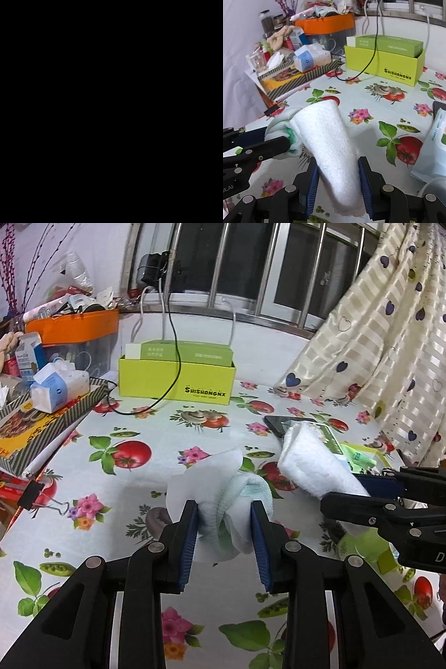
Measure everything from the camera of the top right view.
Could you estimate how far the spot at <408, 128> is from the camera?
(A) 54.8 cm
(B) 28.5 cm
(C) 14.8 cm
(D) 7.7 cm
B
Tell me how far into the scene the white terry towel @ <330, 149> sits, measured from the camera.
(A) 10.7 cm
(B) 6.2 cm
A
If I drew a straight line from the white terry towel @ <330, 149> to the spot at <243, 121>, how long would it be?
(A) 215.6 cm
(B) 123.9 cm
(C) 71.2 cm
B
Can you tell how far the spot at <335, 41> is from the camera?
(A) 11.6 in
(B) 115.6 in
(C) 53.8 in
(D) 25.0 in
D
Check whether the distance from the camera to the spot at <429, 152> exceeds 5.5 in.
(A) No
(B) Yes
B
